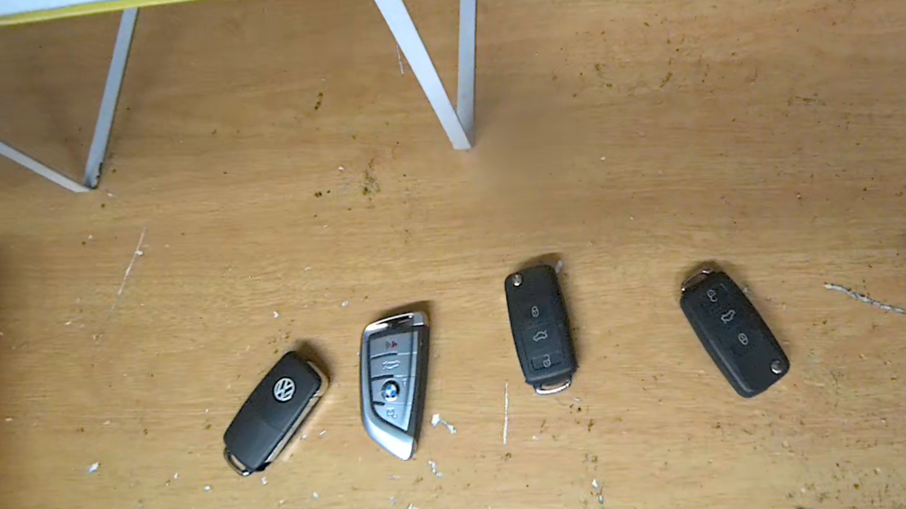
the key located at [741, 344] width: 3 cm.
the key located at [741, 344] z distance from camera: 30 cm.
